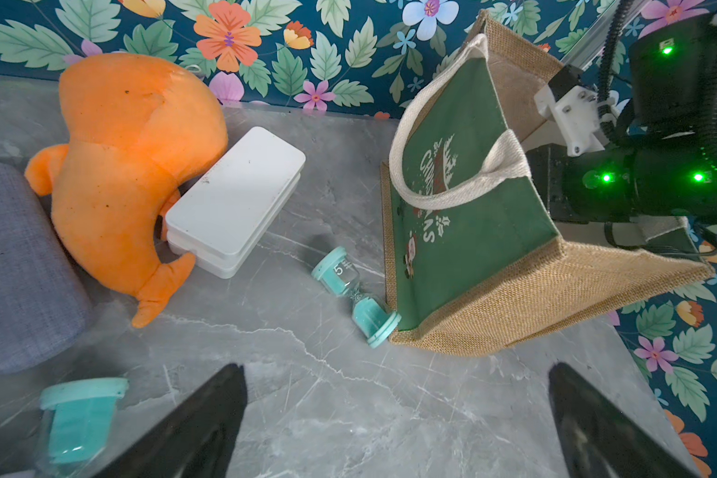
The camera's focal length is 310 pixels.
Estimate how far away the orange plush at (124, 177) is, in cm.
24.6
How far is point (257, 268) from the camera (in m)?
0.323
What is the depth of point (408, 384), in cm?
33.5
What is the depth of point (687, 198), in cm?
19.7
